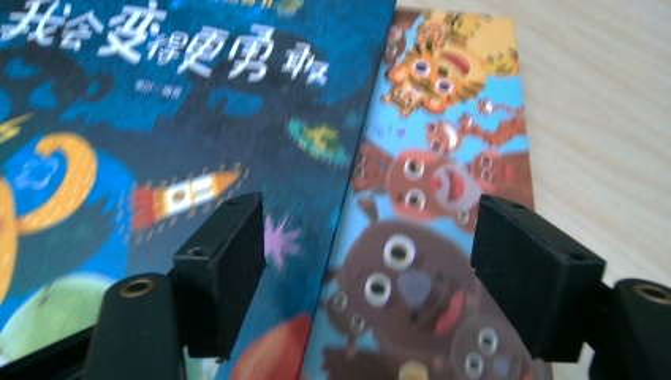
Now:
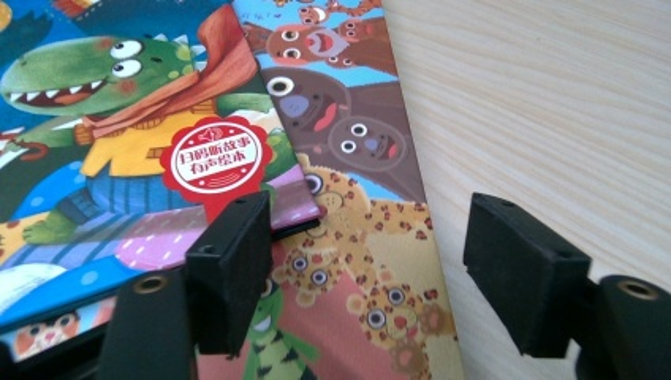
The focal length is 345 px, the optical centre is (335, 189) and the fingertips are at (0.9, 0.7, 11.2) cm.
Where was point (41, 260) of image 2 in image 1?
out of view
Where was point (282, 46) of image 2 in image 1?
[404, 185]
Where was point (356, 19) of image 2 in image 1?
[494, 152]
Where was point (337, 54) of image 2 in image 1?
[469, 208]
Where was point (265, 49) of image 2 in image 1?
[384, 187]
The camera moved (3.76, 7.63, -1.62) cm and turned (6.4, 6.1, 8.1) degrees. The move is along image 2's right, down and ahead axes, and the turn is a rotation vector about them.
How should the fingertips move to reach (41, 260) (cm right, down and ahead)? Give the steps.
Same point in image 1: out of view, so can't triangulate
Depth ~ 9.3 cm
Right of the camera = (x - centre x) * depth / focal length = (41 - 335) * 9.3 / 345 = -7.9 cm
Down from the camera = (y - centre y) * depth / focal length = (260 - 189) * 9.3 / 345 = 1.9 cm
Offset = (right, down, depth) - fingertips = (-7.9, 1.9, 9.3) - (0.9, 0.7, 11.2) = (-8.8, 1.2, -1.9) cm
If I closed now, would that point be between the fingertips? no
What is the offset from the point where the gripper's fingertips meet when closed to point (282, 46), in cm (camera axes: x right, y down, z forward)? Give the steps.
Same point in image 1: (404, 185)
Lens distortion: small
With the camera's turn undone = (404, 185) rotated by (-6.4, -6.1, -8.1) degrees = (368, 216)
Shift in y = 216 - 46 = 170 px
Pixels from centre = 216 - 189 = 27 px
Depth = (focal length * move down - pixels from centre * move ahead) / shift = (345 * 7.63 - 27 * (-1.62)) / 170 = (2632.35 - (-43.74)) / 170 = 2676.09 / 170 = 15.7 cm
Right of the camera = (x - centre x) * depth / focal length = (282 - 335) * 15.7 / 345 = -2.4 cm
Down from the camera = (y - centre y) * depth / focal length = (46 - 189) * 15.7 / 345 = -6.5 cm
Offset = (right, down, depth) - fingertips = (-2.4, -6.5, 15.7) - (0.9, 0.7, 11.2) = (-3.3, -7.2, 4.5) cm
If I closed now, would that point be between the fingertips? no
